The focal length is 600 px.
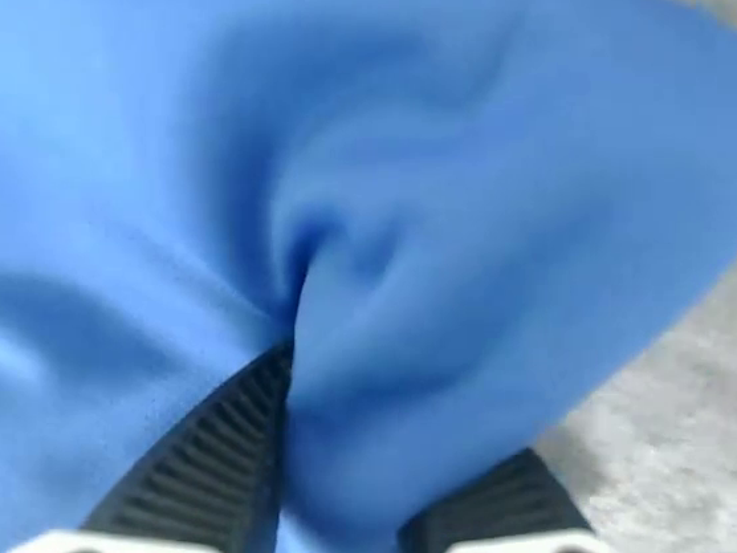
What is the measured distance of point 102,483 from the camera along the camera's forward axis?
0.145m

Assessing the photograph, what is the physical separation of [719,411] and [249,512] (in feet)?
0.320

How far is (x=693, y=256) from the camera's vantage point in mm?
102

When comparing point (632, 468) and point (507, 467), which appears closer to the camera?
point (507, 467)

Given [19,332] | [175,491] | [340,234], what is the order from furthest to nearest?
[19,332] > [340,234] > [175,491]

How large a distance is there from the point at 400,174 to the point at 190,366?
6.6 centimetres

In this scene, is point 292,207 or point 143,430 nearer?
point 292,207

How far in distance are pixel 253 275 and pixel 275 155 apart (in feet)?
0.087

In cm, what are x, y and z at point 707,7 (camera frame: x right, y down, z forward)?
(5.2, -4.1, 8.9)

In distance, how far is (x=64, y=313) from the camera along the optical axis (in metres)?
0.138

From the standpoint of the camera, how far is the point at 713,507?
0.139 metres

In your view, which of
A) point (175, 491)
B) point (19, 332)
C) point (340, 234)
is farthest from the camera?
point (19, 332)

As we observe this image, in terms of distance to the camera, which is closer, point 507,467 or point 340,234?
point 507,467

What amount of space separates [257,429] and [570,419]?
2.56 inches

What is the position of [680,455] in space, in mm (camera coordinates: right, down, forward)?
(69, 39, 130)

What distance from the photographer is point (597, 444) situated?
12.8cm

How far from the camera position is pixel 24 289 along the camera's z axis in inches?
5.38

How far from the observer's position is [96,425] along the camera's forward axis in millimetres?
143

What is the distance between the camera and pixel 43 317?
0.453 feet

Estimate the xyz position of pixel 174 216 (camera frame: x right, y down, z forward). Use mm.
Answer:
(-40, -12, 126)

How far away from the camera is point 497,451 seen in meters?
0.102

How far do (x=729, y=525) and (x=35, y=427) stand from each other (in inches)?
6.58
